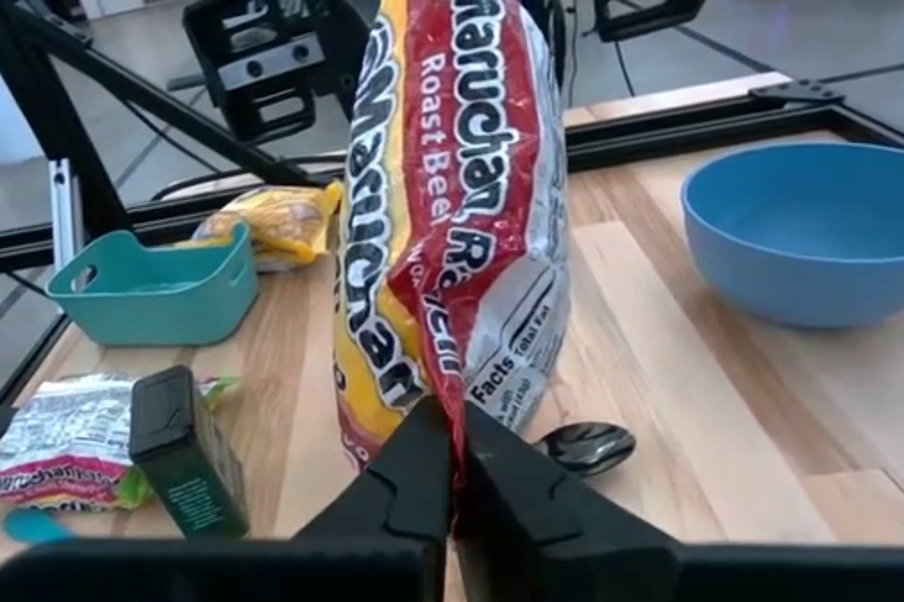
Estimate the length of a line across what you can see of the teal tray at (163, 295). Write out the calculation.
True size ≈ 16.6 cm
Edges: (49, 294), (256, 282)
Apparent size = √((256 - 49)² + (294 - 282)²) = 207 px
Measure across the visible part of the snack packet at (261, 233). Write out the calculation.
True size ≈ 7.7 cm
Edges: (259, 188), (263, 272)
Apparent size = √((263 - 259)² + (272 - 188)²) = 84 px
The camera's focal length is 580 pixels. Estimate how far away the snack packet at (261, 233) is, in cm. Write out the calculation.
Distance from the camera = focal length · true size / apparent size = 580 · 7.7 / 84 = 53.2 cm
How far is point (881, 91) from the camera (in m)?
2.579
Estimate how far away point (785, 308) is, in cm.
33.0
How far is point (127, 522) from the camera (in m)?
0.334
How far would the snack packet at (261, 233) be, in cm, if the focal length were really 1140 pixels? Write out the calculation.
Distance from the camera = focal length · true size / apparent size = 1140 · 7.7 / 84 = 104.5 cm
